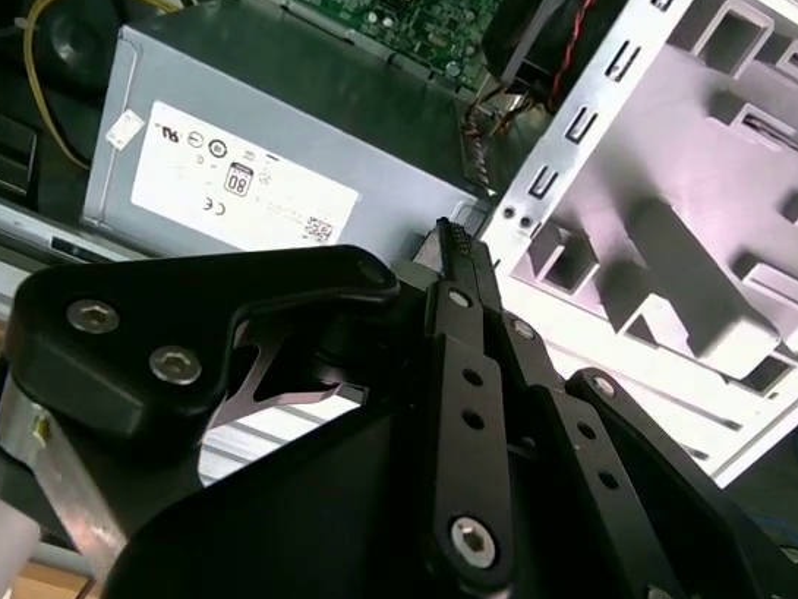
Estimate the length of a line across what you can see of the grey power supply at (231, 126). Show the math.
Physical size ≈ 14.6 cm
Edge pixels: (103, 122), (457, 133)
Apparent size = sqrt((457 - 103)^2 + (133 - 122)^2) = 354 px
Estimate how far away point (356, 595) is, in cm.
6.2
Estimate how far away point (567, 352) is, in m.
0.443
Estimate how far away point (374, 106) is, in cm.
24.7
